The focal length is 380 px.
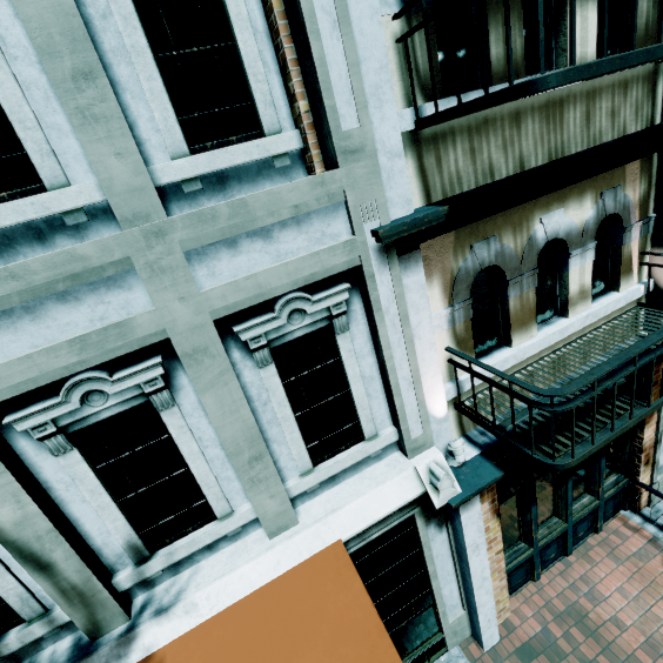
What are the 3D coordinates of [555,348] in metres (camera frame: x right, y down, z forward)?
(2.94, 0.22, 4.89)

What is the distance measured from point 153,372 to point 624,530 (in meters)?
7.91

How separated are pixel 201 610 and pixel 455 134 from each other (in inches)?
191

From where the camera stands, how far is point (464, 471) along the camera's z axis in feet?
13.7

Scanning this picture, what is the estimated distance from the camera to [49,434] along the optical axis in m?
2.71

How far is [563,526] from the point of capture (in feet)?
19.4

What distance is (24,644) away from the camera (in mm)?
3098

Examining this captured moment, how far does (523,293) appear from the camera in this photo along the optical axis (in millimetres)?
4376

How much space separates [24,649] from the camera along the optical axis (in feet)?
10.5

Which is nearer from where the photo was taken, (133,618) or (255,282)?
(255,282)

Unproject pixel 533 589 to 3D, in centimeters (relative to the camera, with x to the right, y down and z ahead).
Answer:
(323, 413, 596)

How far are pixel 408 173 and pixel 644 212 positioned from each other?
3.67 m

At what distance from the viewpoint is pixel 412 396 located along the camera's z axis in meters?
3.85

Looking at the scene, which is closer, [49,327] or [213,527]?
[49,327]

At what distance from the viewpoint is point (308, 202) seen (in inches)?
114

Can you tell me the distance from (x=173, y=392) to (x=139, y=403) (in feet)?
0.85

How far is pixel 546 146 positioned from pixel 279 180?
2.84 metres

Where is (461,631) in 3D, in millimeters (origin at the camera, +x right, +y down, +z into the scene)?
(1917, 4424, 5500)

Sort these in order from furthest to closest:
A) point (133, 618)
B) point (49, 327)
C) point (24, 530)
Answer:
point (133, 618), point (24, 530), point (49, 327)

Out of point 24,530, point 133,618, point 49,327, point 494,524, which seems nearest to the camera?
point 49,327

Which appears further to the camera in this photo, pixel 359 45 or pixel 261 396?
pixel 261 396

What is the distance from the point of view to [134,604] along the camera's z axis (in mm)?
3411

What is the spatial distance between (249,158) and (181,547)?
3.43m
